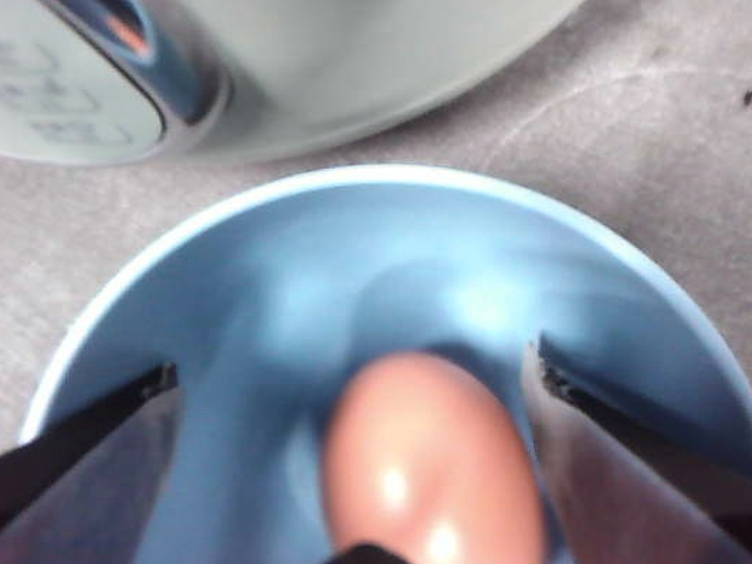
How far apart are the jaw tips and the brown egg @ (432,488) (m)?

Distance is 0.026 m.

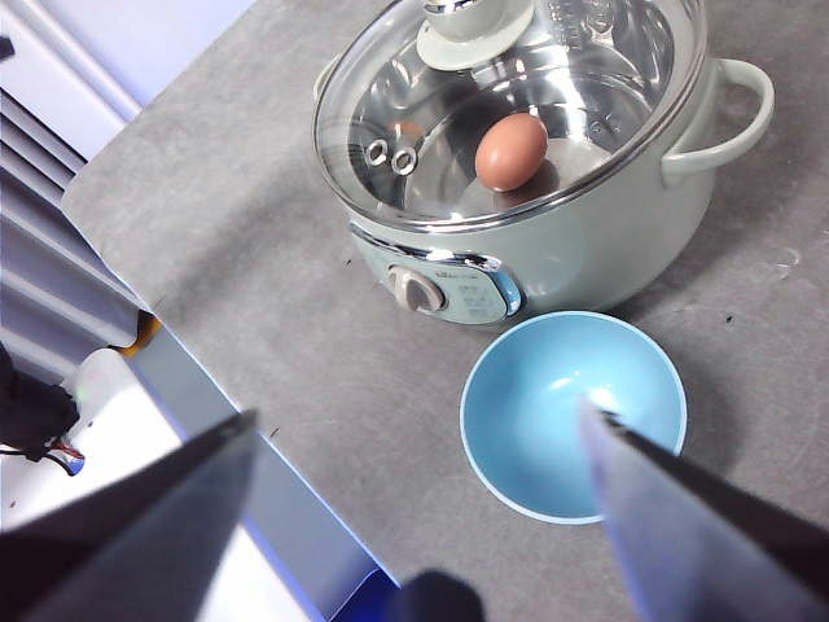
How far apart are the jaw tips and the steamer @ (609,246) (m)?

Distance is 0.221 m.

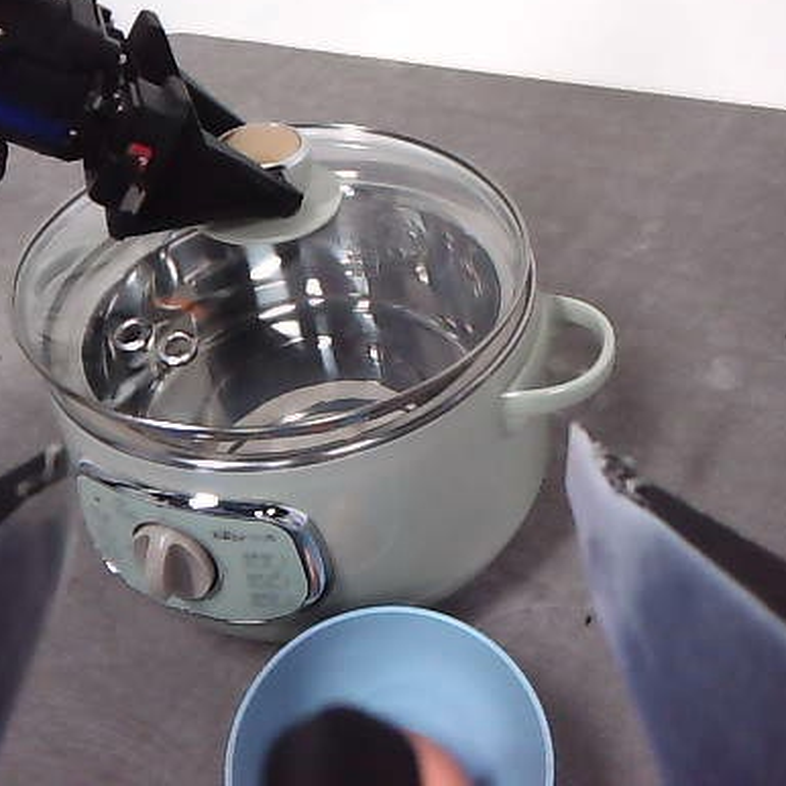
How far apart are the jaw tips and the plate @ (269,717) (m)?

Distance is 0.277 m.

